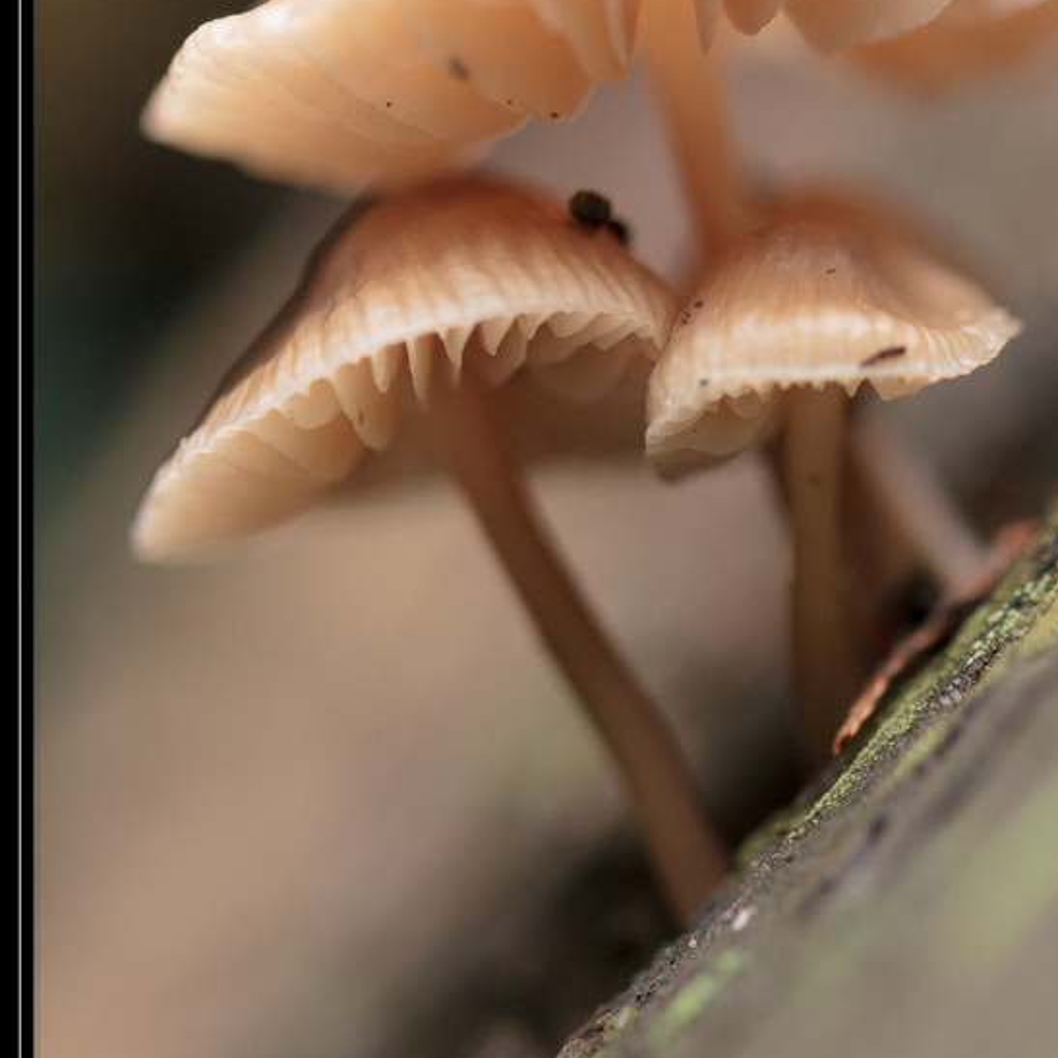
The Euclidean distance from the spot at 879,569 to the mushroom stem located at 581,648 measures 1.2 cm.
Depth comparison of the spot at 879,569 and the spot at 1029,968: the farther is the spot at 879,569.
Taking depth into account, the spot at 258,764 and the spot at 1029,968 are 4.7 cm apart.
